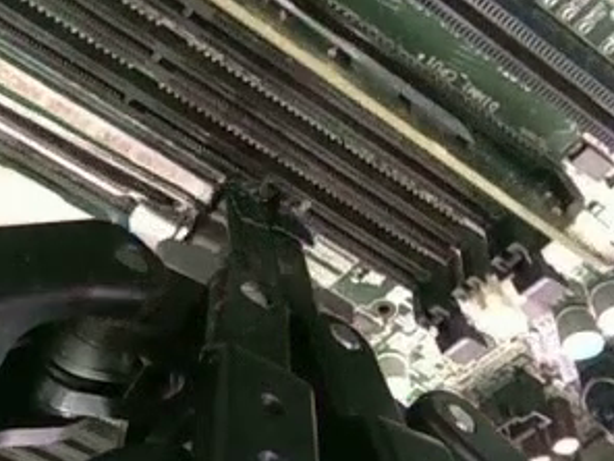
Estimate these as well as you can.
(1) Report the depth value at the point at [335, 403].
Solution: Maybe 10.6 cm.
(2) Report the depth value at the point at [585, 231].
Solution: Maybe 15.8 cm.
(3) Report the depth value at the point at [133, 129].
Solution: Maybe 15.5 cm.
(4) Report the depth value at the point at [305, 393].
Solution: Maybe 9.7 cm.
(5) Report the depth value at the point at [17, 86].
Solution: Maybe 14.9 cm.
